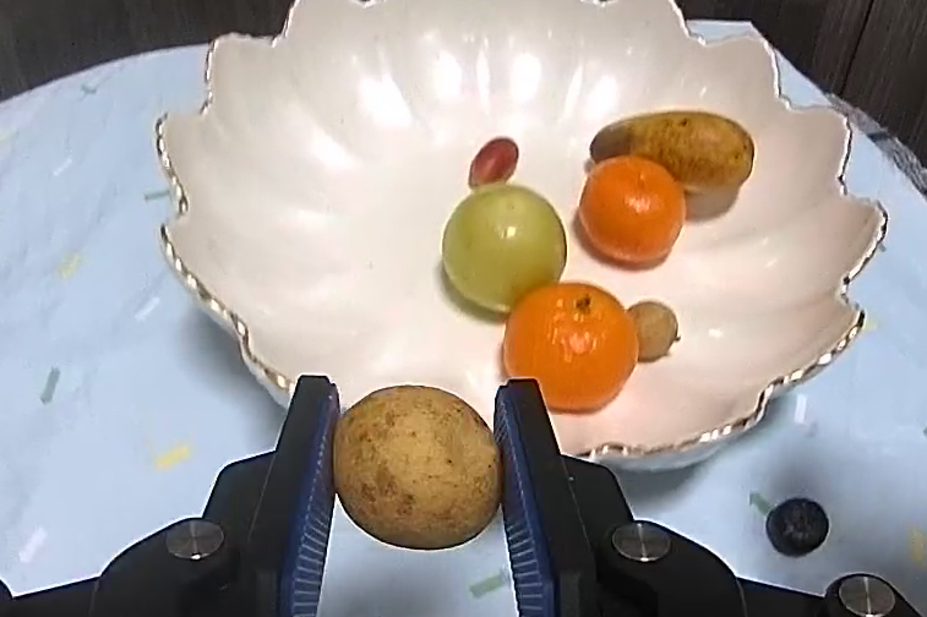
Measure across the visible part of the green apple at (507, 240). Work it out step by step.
Real span ≈ 5.0 cm
Edge pixels: (445, 283), (554, 208)
Span in pixels = √((554 - 445)² + (283 - 208)²) = 132 px
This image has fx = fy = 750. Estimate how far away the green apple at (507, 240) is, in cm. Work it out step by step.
Depth = focal length · real span / span in pixels = 750 · 5.0 / 132 = 28.4 cm
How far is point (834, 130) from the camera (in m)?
0.29
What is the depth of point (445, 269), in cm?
31.7
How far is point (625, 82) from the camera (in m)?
0.38
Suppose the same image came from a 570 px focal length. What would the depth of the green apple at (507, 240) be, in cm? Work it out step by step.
Depth = focal length · real span / span in pixels = 570 · 5.0 / 132 = 21.6 cm
